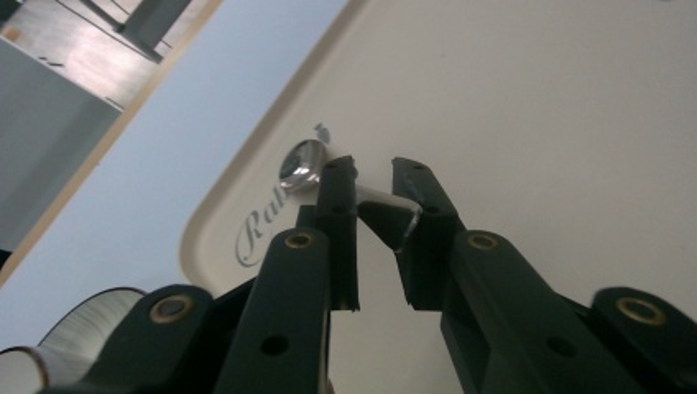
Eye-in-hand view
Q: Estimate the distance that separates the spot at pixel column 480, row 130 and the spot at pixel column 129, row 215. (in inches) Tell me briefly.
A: Best guess: 11.5 inches.
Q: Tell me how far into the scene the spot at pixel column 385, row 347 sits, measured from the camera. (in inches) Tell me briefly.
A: That's 6.2 inches.
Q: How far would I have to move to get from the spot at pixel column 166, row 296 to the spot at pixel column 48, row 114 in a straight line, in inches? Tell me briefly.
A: Looks like 68.9 inches.
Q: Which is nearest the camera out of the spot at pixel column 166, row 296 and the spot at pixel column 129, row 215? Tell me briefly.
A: The spot at pixel column 166, row 296, I think.
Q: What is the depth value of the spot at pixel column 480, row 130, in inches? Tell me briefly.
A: Roughly 7.0 inches.
